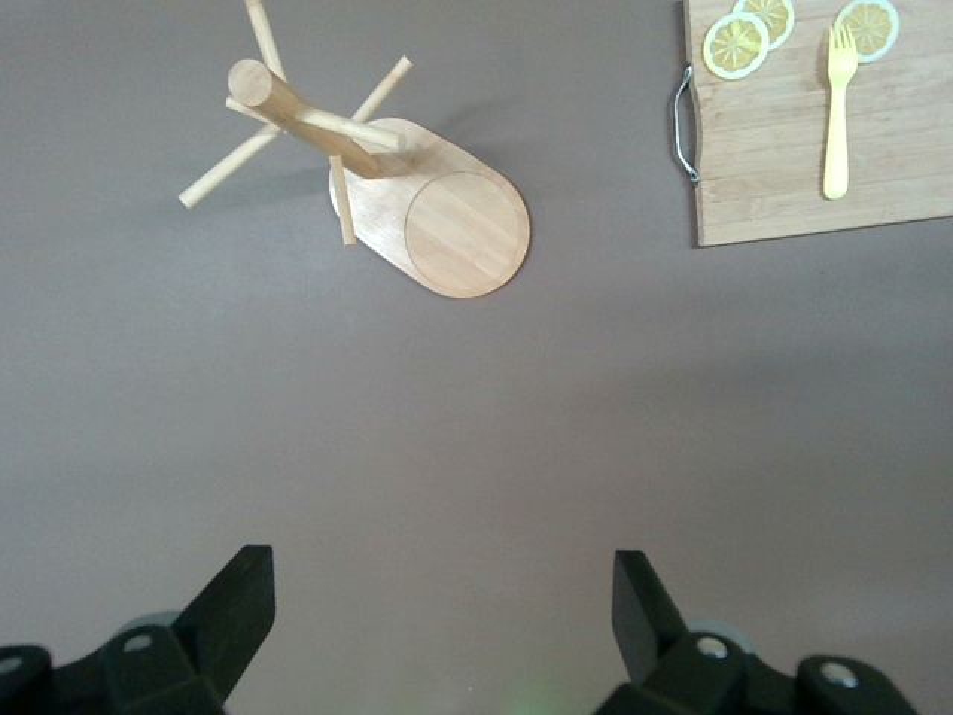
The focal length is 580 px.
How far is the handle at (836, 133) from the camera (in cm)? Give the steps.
Actual size ≈ 10.3 cm
Edges: (836, 88), (836, 198)
Size in the image = 198 - 88 = 110 px
Distance from the camera = focal length * actual size / size in the image = 580 * 10.3 / 110 = 54.3 cm
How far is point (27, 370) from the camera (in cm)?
63.6
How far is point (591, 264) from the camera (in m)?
0.606
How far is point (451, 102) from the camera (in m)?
0.582
